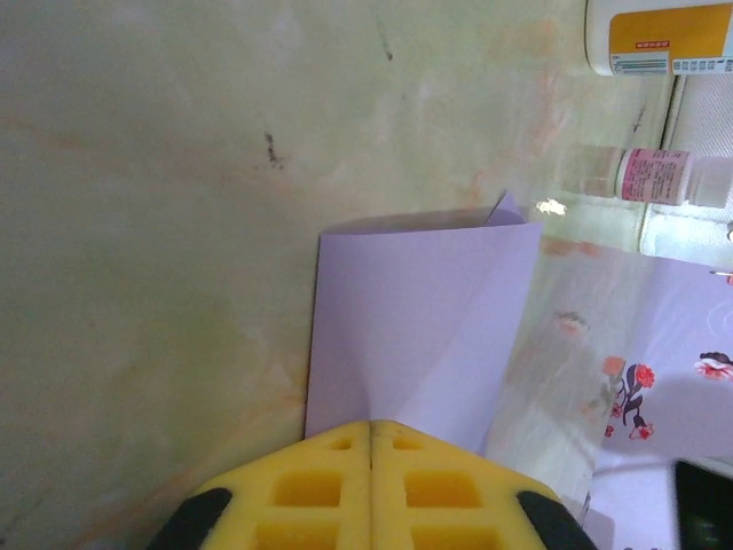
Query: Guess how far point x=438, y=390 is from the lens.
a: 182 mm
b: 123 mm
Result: b
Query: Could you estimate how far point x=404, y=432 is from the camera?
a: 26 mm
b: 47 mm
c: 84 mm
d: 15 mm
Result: c
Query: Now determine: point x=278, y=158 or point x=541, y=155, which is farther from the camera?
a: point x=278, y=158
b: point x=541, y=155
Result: b
